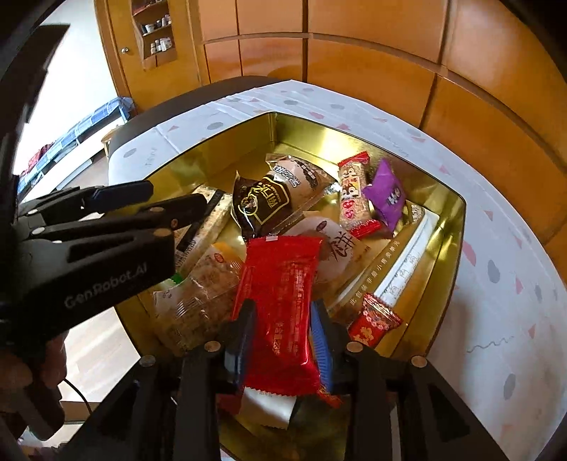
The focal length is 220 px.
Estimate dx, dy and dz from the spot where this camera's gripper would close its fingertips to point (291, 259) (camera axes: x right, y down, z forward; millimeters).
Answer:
(5, -29, 10)

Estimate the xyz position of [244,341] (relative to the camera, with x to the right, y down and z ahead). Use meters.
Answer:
(-0.015, 0.038, 0.082)

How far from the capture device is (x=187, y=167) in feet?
0.73

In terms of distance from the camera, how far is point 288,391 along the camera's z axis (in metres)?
0.10

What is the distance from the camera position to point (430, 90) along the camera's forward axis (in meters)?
0.28

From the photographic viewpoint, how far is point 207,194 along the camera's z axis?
0.20 metres

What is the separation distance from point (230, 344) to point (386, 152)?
0.23 m

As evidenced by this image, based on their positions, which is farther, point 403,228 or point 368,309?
point 403,228

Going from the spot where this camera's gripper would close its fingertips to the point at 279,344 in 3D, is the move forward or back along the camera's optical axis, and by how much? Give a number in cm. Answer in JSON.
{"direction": "back", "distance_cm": 2.1}

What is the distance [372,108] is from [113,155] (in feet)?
1.88

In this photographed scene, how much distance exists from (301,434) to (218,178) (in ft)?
0.90

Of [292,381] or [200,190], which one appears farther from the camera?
[200,190]

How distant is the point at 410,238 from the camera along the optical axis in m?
0.17

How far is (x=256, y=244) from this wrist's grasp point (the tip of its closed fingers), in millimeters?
47

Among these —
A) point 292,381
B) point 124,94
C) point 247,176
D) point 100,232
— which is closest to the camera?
point 100,232

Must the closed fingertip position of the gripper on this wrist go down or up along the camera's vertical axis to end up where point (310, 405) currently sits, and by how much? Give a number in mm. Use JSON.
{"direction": "down", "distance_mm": 73}

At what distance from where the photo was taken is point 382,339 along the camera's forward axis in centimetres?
14.4

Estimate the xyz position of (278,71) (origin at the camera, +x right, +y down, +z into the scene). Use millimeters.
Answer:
(-10, -594, 558)

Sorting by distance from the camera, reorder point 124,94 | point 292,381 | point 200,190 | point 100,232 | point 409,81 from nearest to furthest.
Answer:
point 100,232, point 292,381, point 200,190, point 409,81, point 124,94

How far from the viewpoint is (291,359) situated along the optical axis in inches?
4.03

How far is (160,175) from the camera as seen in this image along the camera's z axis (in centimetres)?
20.1

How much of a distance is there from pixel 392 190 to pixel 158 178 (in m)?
0.24

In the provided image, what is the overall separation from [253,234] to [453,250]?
171 mm

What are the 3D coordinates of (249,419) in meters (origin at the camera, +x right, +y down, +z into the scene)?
(-0.022, 0.118, 0.115)

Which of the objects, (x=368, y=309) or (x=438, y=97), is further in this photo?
(x=438, y=97)

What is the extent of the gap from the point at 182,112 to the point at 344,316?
1.753ft

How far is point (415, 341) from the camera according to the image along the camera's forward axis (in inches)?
4.55
